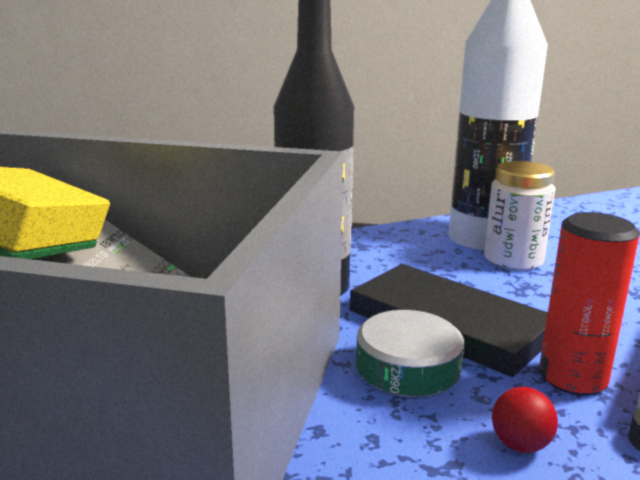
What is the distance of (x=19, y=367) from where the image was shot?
318 millimetres

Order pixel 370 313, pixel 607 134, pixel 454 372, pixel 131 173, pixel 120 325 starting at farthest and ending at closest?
pixel 607 134 → pixel 370 313 → pixel 131 173 → pixel 454 372 → pixel 120 325

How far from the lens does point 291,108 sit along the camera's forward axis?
577 mm

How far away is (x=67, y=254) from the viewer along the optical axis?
1.621 feet

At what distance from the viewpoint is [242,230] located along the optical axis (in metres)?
0.54

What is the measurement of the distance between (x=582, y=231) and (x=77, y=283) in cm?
33.9

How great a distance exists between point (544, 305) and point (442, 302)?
0.12m

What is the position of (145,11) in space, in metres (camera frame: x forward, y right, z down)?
(2.970, -0.803, -1.051)

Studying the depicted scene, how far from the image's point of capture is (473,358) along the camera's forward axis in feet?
1.77

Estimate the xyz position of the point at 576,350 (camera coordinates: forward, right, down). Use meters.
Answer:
(0.482, 0.191, 0.082)

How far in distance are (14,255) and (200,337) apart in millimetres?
165

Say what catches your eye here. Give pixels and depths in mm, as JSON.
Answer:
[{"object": "jar", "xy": [519, 215], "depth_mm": 683}, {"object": "sponge", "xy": [46, 215], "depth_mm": 402}]

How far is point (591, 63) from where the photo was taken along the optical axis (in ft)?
8.88

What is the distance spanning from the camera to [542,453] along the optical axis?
0.44 meters

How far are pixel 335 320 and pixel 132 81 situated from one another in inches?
111.84

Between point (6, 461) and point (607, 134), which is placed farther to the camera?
point (607, 134)

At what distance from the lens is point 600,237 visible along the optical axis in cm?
44.8

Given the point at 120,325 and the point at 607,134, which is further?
the point at 607,134
